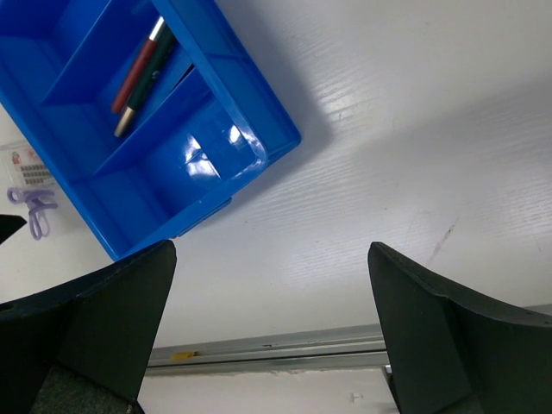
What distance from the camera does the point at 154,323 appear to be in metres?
0.129

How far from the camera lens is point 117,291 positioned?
0.334 ft

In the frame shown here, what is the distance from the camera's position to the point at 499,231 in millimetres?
259

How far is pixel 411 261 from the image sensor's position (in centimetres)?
11.3

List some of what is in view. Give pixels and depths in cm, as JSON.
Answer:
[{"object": "pencils", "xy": [135, 76], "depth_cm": 32.0}, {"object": "metal rail", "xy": [276, 349], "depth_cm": 38.9}]

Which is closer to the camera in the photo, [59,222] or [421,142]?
[421,142]

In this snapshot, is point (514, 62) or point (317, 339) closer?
point (514, 62)

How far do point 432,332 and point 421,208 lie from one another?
211 mm

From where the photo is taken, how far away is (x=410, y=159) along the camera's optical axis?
0.875 feet

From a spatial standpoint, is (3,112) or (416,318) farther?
(3,112)

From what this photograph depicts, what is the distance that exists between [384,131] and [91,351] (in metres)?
0.242

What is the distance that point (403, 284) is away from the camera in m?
0.101

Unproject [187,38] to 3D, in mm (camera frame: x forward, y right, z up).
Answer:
(217, -62, 107)

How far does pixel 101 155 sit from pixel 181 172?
8.3cm

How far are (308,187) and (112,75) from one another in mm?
230

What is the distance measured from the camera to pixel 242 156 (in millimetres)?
319

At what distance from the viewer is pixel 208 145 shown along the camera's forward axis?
12.96 inches

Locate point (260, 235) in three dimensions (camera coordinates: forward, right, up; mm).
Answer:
(344, -23, -31)
